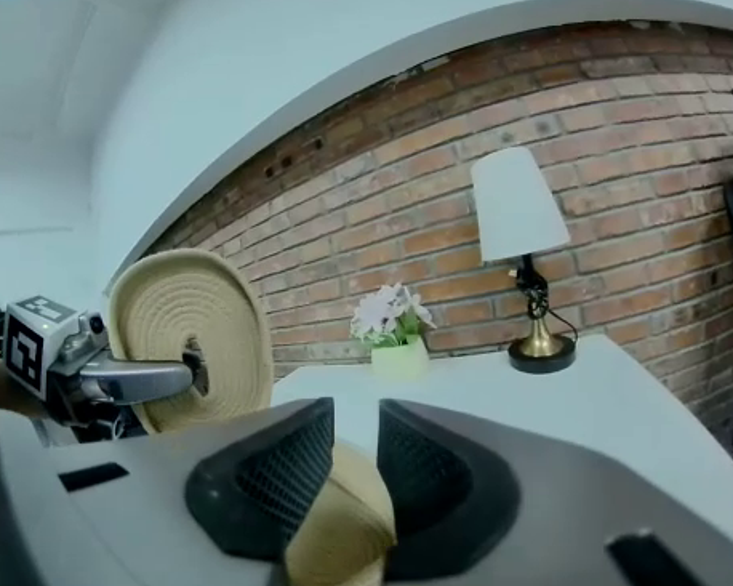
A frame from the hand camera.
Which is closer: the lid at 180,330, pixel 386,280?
The lid at 180,330
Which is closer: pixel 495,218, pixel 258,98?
Pixel 495,218
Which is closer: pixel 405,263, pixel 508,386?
Pixel 508,386
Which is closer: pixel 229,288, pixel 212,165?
Pixel 229,288
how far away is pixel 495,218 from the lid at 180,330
Roughly 45.7 centimeters
